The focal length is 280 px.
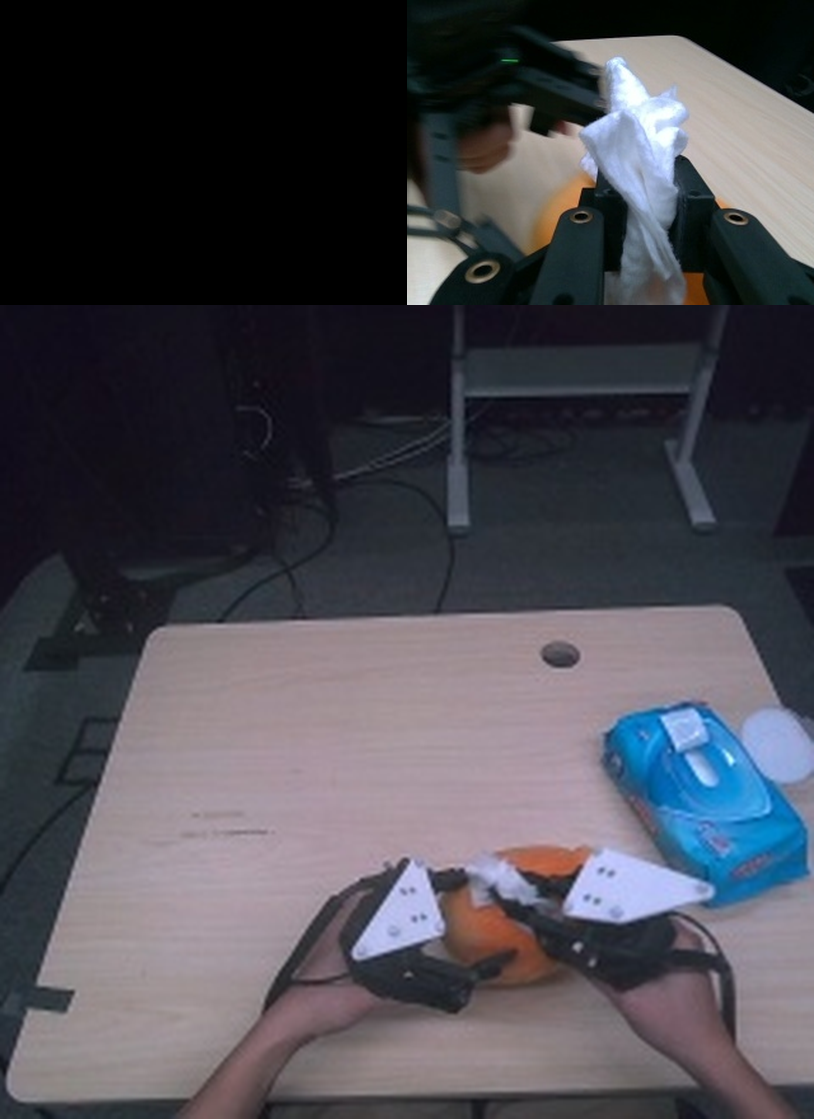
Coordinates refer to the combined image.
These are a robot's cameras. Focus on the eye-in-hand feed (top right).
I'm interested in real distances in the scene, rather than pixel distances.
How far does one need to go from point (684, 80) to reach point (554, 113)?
37.9cm

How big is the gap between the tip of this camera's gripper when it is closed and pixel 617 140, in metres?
0.034

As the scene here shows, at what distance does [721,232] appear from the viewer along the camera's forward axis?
6.2cm

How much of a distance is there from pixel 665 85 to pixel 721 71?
163 mm

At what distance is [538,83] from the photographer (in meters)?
0.139

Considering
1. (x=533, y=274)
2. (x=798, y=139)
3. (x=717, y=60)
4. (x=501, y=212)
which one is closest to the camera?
(x=533, y=274)

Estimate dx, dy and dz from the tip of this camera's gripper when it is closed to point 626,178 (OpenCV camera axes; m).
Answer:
(-0.006, 0.001, -0.034)

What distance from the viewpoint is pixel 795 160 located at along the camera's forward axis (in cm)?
35.4

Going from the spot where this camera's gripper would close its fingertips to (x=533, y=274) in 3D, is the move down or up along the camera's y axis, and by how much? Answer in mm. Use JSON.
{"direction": "down", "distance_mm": 21}

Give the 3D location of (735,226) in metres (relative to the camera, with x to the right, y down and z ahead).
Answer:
(0.029, 0.017, 0.063)

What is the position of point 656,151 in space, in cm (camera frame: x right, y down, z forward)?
(1.4, 0.0, 8.3)

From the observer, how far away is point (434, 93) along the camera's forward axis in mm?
112

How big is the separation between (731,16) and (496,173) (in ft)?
4.882

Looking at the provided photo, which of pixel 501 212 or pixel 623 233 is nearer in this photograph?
pixel 623 233

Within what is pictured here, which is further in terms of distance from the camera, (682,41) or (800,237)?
(682,41)

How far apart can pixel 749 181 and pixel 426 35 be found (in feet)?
1.039

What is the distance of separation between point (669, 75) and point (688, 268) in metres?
0.451

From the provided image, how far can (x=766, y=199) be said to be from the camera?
291 mm

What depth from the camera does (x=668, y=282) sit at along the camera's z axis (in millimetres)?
77

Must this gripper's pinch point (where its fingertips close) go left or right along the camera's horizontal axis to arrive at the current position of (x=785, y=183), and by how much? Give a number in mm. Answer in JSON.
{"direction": "right", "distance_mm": 193}

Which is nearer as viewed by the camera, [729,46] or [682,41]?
[682,41]

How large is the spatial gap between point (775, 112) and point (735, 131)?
0.393 ft

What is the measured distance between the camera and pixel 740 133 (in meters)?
0.383

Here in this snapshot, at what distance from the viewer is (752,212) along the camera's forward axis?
0.899 ft

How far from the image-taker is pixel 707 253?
0.069m

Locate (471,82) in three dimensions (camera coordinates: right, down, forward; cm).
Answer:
(-6.0, -3.0, 11.9)

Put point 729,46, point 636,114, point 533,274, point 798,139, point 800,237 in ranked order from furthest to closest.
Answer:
1. point 729,46
2. point 798,139
3. point 800,237
4. point 636,114
5. point 533,274
